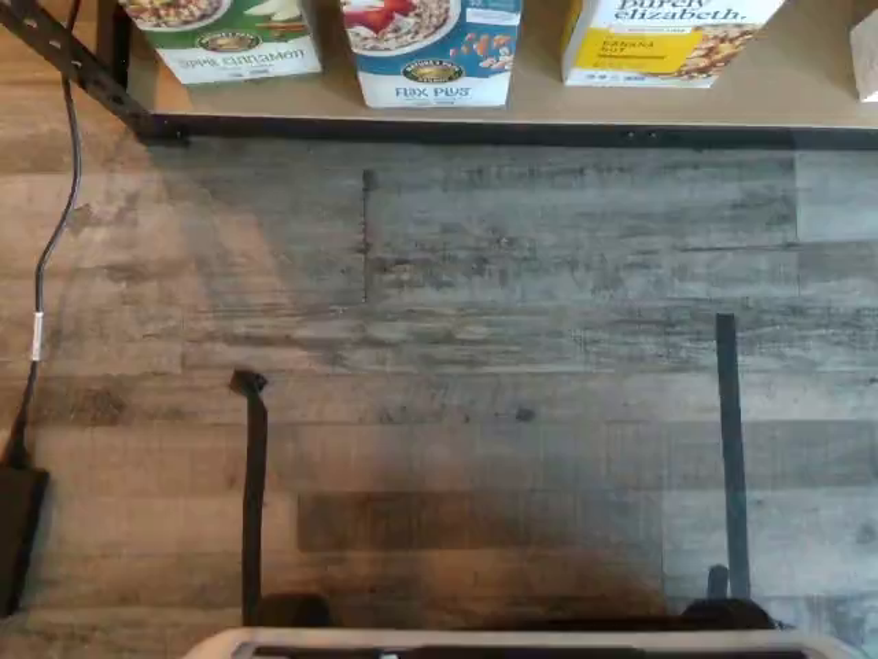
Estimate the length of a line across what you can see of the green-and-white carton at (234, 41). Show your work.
Real size ~ 12.6 cm
Edge pixels: (150, 41), (314, 41)
Apparent size = 314 - 150 = 164 px
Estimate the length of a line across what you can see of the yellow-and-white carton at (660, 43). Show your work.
Real size ~ 14.3 cm
Edge pixels: (564, 43), (746, 43)
Apparent size = 746 - 564 = 182 px
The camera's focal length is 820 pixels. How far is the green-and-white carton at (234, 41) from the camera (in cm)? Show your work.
Depth = focal length * real size / apparent size = 820 * 12.6 / 164 = 63.0 cm
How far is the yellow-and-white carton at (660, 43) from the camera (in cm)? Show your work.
Depth = focal length * real size / apparent size = 820 * 14.3 / 182 = 64.4 cm
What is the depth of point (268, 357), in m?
0.81
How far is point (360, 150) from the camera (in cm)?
81.7
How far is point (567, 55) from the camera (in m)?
0.71
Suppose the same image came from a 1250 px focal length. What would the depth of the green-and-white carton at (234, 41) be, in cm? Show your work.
Depth = focal length * real size / apparent size = 1250 * 12.6 / 164 = 96.0 cm
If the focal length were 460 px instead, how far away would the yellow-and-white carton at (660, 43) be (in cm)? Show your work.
Depth = focal length * real size / apparent size = 460 * 14.3 / 182 = 36.1 cm
